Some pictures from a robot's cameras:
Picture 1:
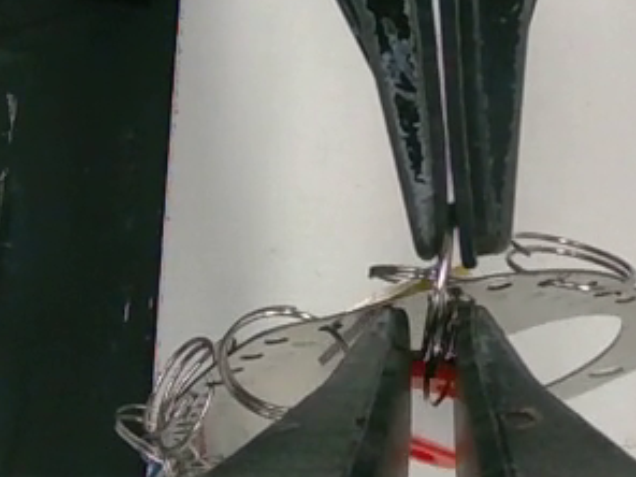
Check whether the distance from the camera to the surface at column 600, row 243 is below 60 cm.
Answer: Yes.
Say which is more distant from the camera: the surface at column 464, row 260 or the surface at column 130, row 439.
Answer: The surface at column 130, row 439.
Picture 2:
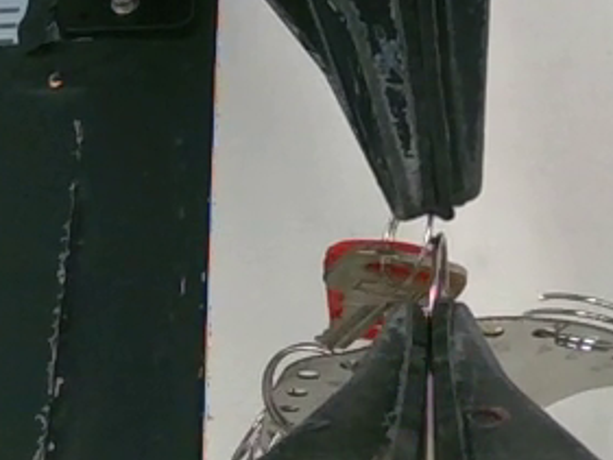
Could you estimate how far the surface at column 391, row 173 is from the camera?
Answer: ~14.2 cm.
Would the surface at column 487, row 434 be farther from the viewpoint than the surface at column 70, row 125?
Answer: No.
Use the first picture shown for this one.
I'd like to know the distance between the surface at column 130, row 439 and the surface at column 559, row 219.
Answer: ~21.8 cm.
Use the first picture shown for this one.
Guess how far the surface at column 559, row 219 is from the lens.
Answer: ~43.7 cm.
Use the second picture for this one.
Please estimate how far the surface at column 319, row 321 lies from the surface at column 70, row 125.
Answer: ~16.1 cm.
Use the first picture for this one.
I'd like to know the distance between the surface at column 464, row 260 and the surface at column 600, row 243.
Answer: ~31.1 cm.
